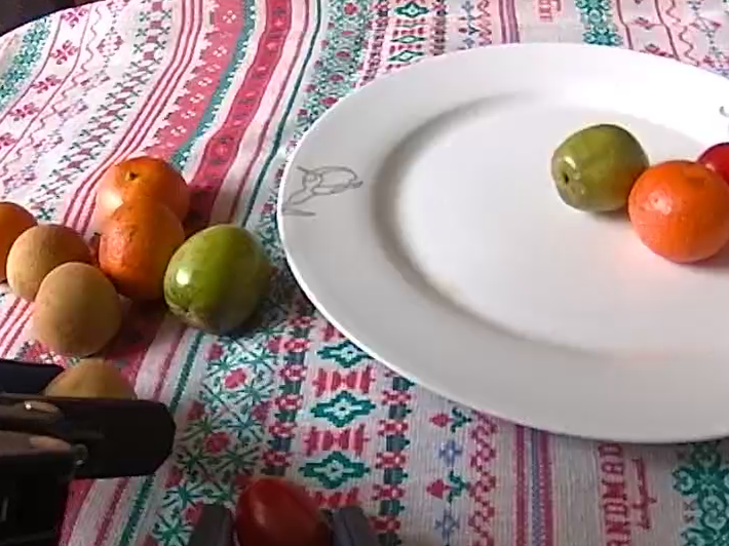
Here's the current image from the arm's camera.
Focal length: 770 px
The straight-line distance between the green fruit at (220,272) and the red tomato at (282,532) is 9.3 cm.
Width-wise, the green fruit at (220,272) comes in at 2.8 cm.
